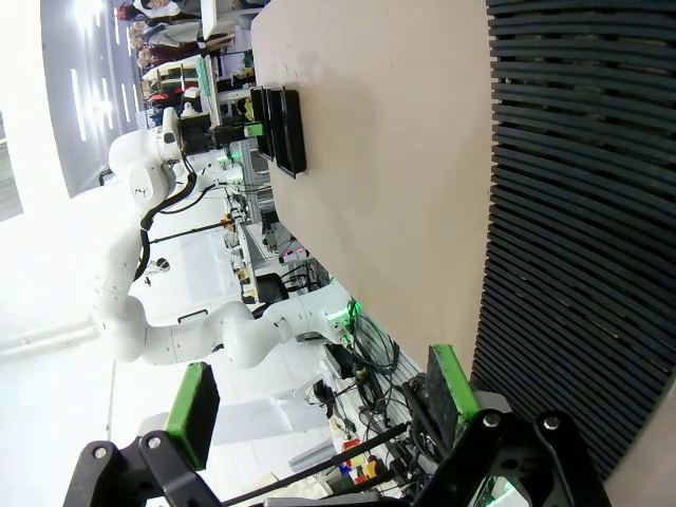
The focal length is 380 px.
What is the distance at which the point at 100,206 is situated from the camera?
355.6 cm

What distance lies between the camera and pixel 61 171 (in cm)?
317.0

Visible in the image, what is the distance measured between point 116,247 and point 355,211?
59.4 centimetres

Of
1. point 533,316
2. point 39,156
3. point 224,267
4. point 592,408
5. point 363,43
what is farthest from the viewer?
point 39,156

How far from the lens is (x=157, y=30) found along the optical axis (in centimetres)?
379.5

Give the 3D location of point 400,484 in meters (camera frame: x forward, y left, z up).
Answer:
(0.944, -0.175, -0.625)

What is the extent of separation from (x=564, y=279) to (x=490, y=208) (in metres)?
0.084

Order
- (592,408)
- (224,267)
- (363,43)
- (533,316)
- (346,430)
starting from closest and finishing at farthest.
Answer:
1. (592,408)
2. (533,316)
3. (363,43)
4. (346,430)
5. (224,267)

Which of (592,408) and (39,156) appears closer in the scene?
(592,408)

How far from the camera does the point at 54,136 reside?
9.878 feet

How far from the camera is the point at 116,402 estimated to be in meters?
3.164

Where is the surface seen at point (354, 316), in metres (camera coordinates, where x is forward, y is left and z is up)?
(1.082, -0.045, -0.154)

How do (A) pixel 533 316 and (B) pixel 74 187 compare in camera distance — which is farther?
(B) pixel 74 187

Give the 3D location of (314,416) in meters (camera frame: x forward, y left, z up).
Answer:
(1.179, 0.080, -0.504)

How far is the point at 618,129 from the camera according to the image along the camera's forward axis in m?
0.163

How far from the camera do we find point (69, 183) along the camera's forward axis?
336.5 centimetres

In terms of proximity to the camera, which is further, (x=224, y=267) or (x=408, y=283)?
(x=224, y=267)

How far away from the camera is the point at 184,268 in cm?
279.8

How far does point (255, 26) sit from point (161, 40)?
4203 mm

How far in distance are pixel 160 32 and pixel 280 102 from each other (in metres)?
4.465

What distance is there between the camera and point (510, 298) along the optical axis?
29.0cm

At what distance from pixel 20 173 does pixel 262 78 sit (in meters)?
3.739

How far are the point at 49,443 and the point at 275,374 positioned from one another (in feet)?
8.058
